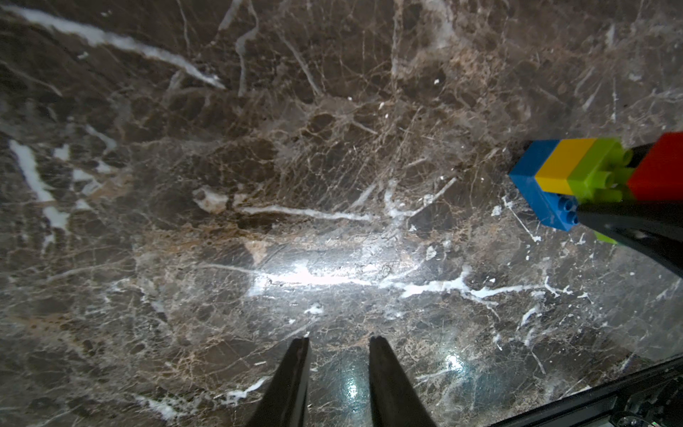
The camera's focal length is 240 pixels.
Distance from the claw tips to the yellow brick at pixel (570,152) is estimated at 18.6 cm.
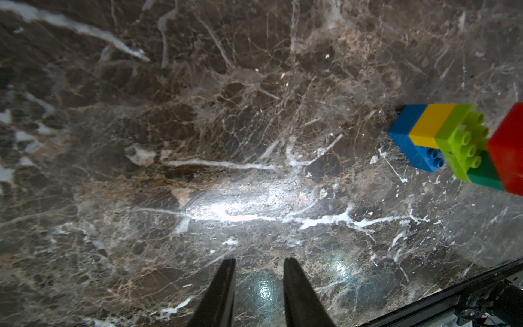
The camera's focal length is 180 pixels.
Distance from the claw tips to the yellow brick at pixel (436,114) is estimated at 18.3 cm.
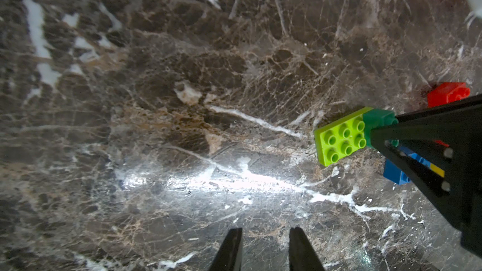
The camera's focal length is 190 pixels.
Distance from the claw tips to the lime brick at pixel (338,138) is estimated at 10.6 cm.
